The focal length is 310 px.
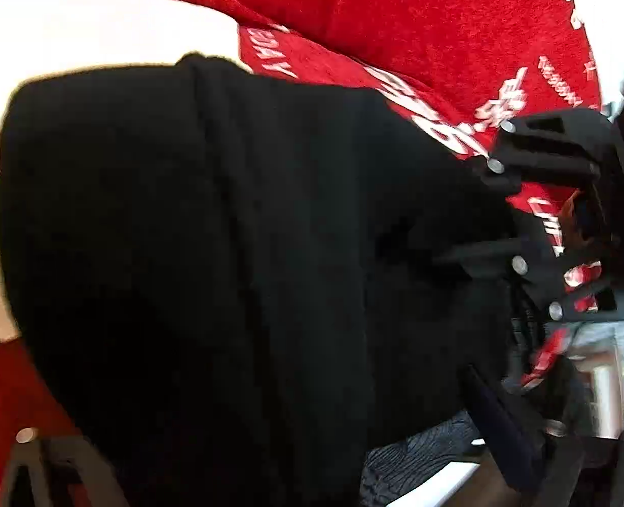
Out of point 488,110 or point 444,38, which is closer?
point 444,38

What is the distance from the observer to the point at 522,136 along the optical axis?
0.135m

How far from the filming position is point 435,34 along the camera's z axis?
15.69 inches

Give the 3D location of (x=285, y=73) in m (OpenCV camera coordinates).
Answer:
(-0.029, -0.185, 0.285)

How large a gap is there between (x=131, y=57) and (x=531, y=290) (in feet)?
0.969

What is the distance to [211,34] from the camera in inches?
9.92

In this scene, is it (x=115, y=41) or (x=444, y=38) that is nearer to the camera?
(x=115, y=41)

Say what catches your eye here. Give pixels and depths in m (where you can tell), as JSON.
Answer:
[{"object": "red blanket", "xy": [377, 0], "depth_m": 0.334}, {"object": "black pants", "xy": [224, 254]}]

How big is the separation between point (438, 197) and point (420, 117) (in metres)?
0.373

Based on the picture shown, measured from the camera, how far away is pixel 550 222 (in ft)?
2.426

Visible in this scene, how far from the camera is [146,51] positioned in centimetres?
18.7

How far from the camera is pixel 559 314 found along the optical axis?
109mm

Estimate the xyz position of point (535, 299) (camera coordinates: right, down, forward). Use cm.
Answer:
(10.1, 2.0, 11.5)

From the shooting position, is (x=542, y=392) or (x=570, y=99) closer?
(x=542, y=392)

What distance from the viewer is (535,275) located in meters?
0.113

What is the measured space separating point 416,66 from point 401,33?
0.083 m

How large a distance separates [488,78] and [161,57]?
616 millimetres

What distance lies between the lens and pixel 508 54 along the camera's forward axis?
18.47 inches
